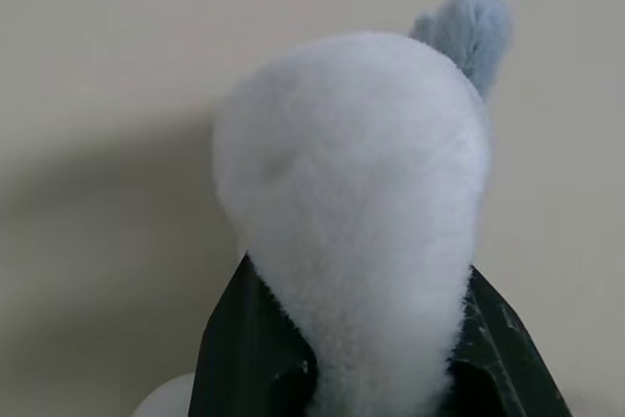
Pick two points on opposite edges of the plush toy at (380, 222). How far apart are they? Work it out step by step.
True span ≈ 3.7 cm
Edges: (219, 197), (474, 238)
Span in the image = √((474 - 219)² + (238 - 197)²) = 258 px
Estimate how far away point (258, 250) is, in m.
0.069
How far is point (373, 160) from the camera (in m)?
0.062
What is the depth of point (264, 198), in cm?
6.9
